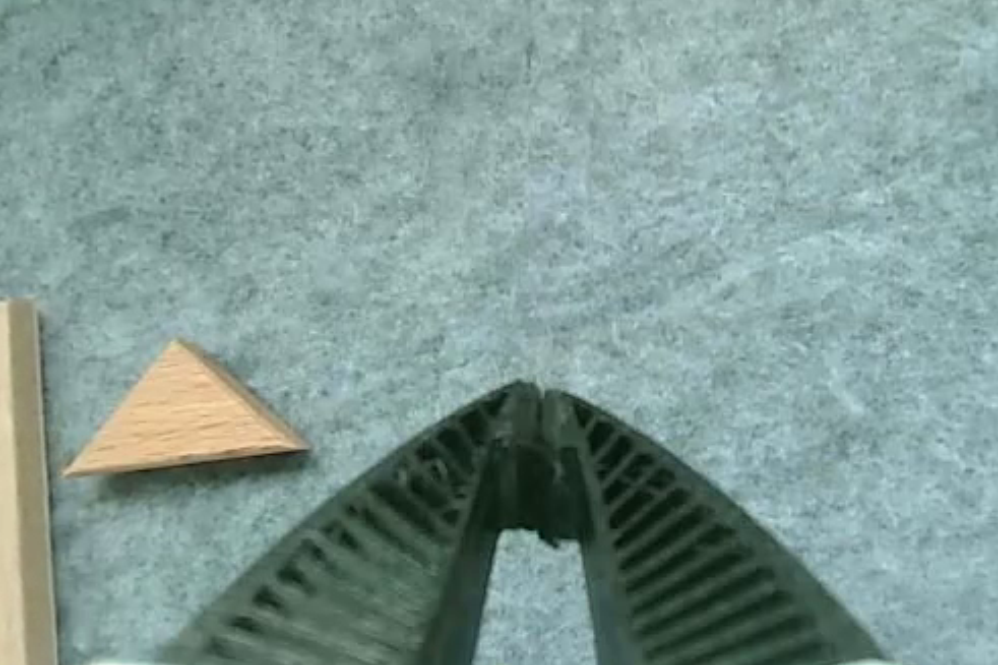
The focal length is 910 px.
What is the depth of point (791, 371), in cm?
17.6
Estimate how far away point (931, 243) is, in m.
0.18
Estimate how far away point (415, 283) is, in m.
0.19
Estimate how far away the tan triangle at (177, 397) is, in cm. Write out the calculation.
Actual size ≈ 2.4 cm
Edges: (171, 343), (186, 464)
Size in the image = sqrt((186 - 171)^2 + (464 - 343)^2) = 122 px
Distance = focal length * actual size / size in the image = 910 * 2.4 / 122 = 17.9 cm
